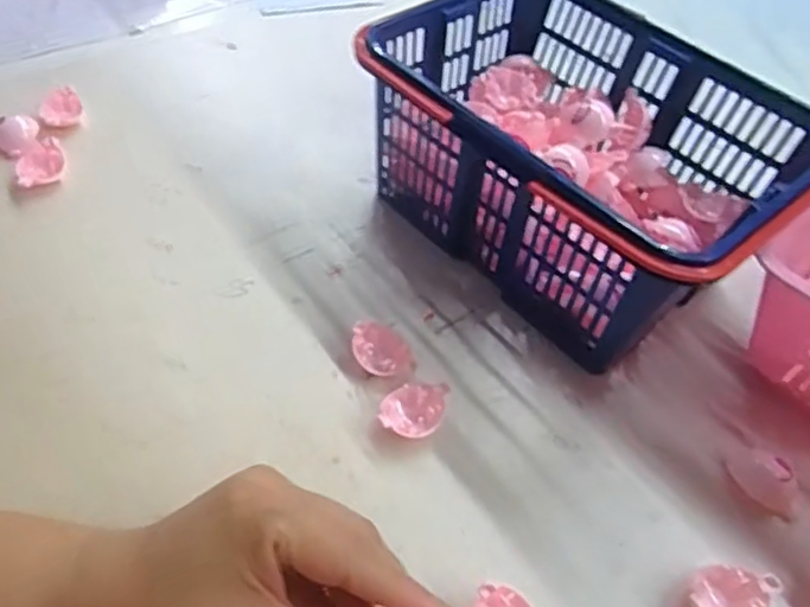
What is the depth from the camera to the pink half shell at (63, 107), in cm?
49.6
